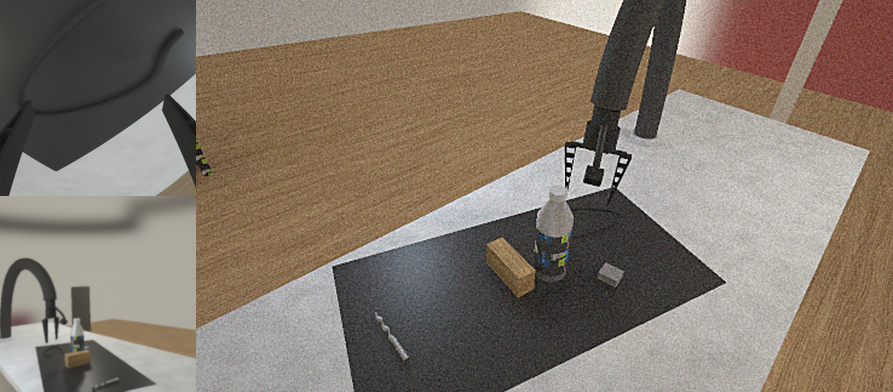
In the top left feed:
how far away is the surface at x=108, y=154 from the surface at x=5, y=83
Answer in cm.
I get 15.3 cm.
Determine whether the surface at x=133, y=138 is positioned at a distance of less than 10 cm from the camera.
No
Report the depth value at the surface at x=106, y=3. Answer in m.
I'd say 0.126 m.
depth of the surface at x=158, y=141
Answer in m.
Roughly 0.220 m from the viewpoint.
